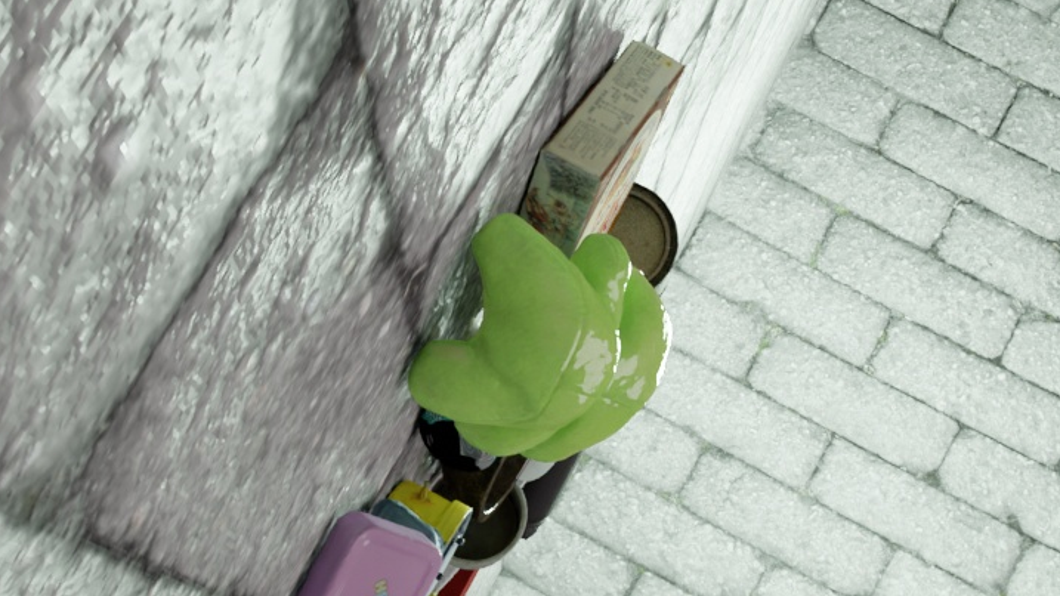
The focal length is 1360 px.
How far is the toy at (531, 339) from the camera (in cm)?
78.7
